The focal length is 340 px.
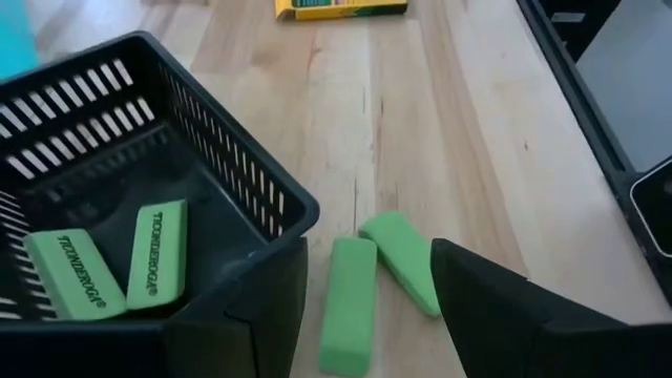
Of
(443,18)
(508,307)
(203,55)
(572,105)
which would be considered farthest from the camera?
(443,18)

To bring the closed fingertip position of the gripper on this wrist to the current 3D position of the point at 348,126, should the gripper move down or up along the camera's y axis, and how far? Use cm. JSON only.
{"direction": "up", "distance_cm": 6.2}

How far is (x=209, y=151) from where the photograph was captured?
0.186m

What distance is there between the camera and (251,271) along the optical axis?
80mm

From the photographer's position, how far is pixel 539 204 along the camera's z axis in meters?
0.193

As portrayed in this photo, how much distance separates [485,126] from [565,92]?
0.075m

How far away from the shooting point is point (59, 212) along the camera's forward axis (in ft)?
0.589

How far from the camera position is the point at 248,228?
0.178 meters

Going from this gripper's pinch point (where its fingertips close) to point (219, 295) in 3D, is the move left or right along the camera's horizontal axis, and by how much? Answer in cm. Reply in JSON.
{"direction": "left", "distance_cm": 3.4}

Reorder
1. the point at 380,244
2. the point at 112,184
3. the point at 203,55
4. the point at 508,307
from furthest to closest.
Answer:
the point at 203,55
the point at 112,184
the point at 380,244
the point at 508,307

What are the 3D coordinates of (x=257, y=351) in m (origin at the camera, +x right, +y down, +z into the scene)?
(-0.015, 0.029, 0.063)

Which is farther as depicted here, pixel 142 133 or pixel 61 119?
pixel 142 133

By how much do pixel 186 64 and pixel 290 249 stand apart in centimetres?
21.6

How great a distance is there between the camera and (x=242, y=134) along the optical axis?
144 millimetres

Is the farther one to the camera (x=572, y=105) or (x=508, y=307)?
(x=572, y=105)

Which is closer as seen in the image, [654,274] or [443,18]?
[654,274]

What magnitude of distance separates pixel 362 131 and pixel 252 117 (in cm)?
7.3

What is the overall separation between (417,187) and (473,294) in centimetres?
12.2

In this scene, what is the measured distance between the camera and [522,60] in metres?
0.264

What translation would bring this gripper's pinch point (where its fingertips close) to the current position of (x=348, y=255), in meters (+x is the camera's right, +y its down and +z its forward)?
(-0.006, 0.011, 0.052)

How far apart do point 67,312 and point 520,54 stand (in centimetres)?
32.6

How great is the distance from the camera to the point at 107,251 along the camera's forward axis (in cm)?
16.9

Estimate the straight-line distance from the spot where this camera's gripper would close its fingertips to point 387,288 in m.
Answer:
0.063

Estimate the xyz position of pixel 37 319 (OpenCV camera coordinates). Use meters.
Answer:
(-0.114, 0.048, 0.127)

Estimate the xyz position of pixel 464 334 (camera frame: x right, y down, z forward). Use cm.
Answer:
(3.1, 3.5, 8.4)

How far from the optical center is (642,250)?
17.7cm
